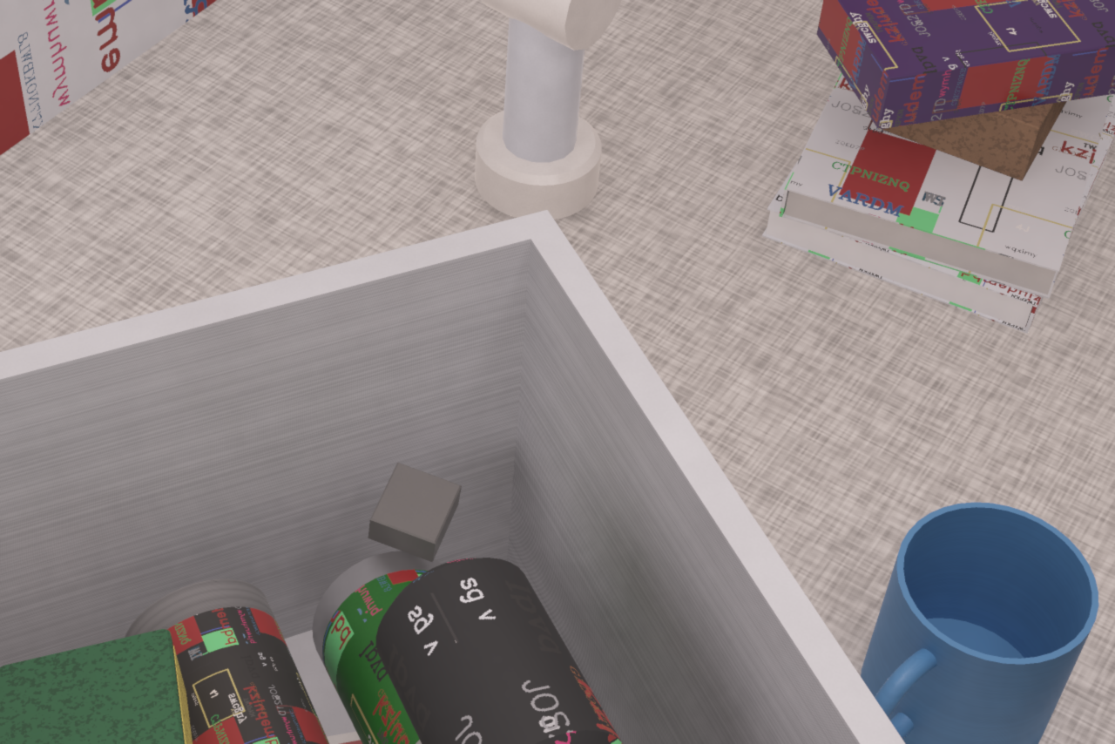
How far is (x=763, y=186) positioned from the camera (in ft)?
3.723

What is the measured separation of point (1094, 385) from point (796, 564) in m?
0.222

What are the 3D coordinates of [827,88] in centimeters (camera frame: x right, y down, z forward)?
(17.4, -18.2, 120.6)

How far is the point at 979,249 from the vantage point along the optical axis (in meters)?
1.048

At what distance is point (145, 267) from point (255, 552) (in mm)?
281

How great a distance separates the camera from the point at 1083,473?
39.00 inches

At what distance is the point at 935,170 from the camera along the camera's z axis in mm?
1088

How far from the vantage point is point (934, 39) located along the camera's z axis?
41.16 inches

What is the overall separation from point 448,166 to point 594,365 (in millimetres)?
419

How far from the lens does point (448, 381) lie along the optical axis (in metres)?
0.803

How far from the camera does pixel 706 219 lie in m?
1.111

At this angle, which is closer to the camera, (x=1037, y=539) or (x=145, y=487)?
(x=145, y=487)

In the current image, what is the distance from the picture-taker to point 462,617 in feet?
2.139

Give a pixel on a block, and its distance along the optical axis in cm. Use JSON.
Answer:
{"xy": [414, 511], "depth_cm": 78.8}

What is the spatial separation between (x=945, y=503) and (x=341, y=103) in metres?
0.453

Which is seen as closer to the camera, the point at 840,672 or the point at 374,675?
the point at 840,672

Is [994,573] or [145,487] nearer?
[145,487]

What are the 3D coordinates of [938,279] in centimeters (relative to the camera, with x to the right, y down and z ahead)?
(21.7, -5.3, 106.7)
